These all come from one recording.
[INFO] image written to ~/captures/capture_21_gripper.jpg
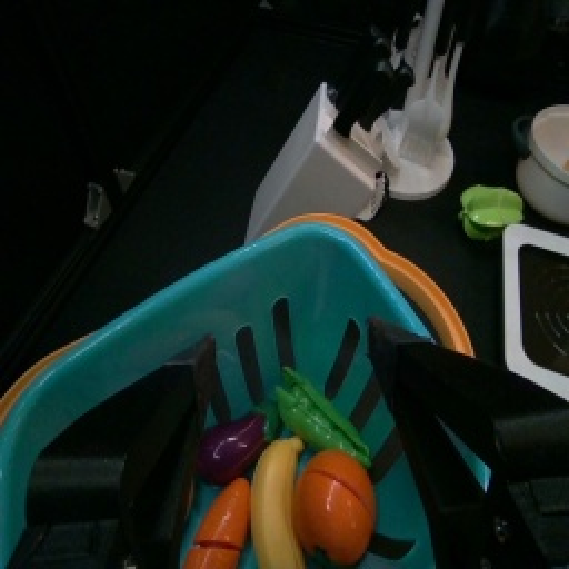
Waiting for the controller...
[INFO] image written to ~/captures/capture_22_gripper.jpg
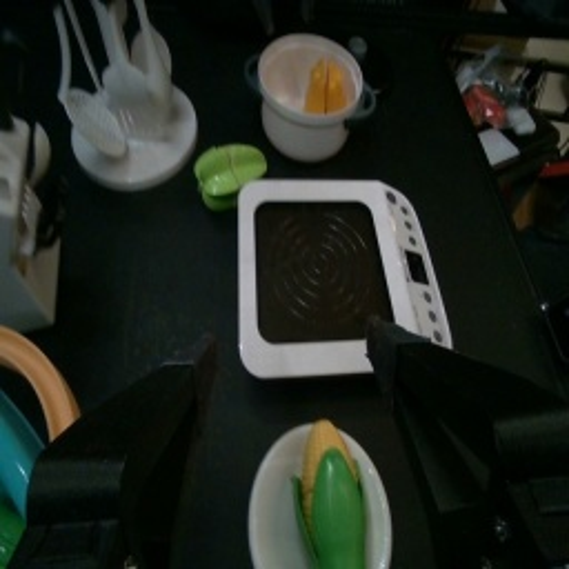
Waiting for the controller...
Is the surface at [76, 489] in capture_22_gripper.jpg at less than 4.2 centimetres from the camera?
no
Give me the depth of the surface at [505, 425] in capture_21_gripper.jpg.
approximately 7.3 centimetres
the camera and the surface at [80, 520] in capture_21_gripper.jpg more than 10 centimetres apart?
no
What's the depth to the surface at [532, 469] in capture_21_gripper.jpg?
approximately 7.2 centimetres
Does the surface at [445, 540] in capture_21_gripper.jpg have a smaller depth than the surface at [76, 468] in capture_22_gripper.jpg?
no
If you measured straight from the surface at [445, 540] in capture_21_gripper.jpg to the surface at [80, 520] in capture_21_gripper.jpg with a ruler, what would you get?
approximately 9.4 centimetres
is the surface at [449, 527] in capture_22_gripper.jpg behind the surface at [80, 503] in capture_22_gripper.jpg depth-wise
yes
